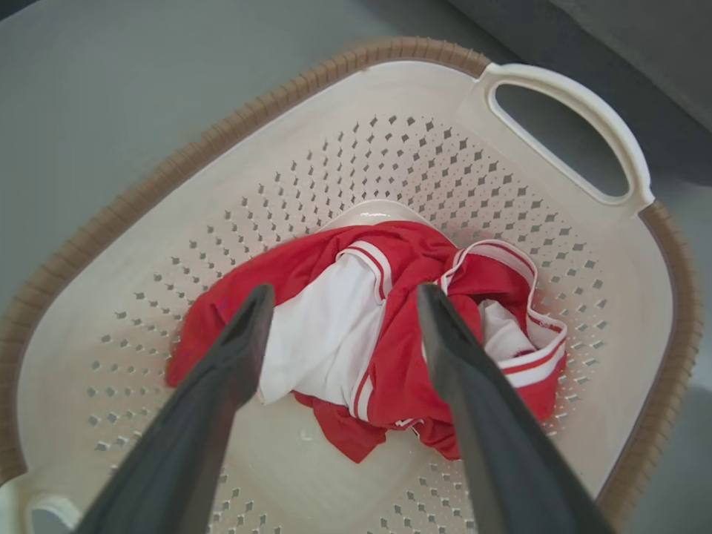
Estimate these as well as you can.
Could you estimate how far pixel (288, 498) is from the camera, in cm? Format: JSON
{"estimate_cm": 23.4}

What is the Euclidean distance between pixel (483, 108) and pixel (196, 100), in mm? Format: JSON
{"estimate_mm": 260}

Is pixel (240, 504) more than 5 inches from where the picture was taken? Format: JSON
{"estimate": true}

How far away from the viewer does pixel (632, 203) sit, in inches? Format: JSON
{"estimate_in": 7.7}

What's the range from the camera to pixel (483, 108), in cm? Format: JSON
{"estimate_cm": 22.1}

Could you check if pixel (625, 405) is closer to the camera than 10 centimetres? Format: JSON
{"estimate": false}

